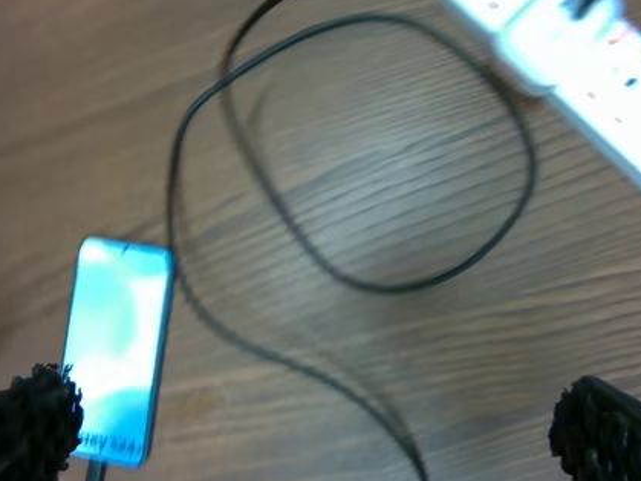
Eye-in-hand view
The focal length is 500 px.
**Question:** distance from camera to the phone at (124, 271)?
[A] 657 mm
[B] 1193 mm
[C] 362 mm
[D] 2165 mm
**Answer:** C

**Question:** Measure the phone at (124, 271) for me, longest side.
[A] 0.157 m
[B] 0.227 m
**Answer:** A

